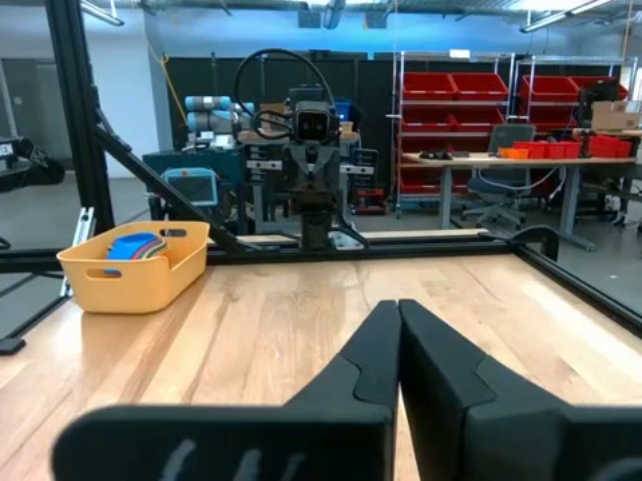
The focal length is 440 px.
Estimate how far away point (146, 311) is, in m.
0.56
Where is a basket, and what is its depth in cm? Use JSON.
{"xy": [119, 286], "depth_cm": 54.1}
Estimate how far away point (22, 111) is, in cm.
446.5
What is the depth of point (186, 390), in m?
0.41
